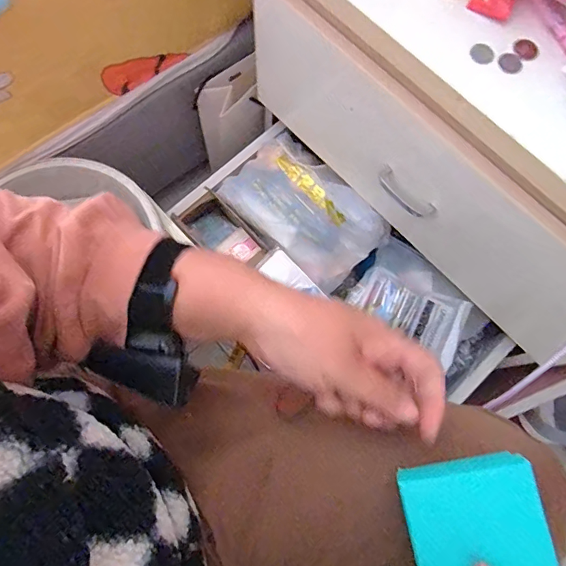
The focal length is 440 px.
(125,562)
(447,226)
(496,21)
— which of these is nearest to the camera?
(125,562)

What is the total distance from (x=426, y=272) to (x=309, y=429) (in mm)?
352

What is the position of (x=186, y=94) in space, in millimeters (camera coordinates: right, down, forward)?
(-136, -266, 626)

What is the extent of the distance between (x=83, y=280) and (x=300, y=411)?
0.571ft

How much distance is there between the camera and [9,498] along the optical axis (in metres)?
0.150

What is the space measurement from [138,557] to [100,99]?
1.753 feet

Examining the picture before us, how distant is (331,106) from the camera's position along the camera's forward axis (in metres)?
0.688

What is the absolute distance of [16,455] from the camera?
0.500 ft

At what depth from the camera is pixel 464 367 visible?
587 millimetres

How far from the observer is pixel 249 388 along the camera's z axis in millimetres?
339

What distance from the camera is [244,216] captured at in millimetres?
593

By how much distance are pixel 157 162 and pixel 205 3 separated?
220mm

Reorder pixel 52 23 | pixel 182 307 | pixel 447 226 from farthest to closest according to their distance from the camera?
pixel 447 226 → pixel 52 23 → pixel 182 307

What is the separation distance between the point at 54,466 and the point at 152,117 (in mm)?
553

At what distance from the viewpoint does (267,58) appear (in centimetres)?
65.5

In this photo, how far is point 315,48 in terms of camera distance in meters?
0.646

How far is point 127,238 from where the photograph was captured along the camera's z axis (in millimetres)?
291

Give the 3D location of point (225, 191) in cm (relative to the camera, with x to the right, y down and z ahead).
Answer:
(-7.9, -12.6, 60.9)

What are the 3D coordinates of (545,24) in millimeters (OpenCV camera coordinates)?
(209, -206, 354)

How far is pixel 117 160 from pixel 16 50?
0.655 feet

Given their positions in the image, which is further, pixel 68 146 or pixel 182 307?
pixel 68 146

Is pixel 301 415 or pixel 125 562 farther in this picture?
pixel 301 415

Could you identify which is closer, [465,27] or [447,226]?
[465,27]
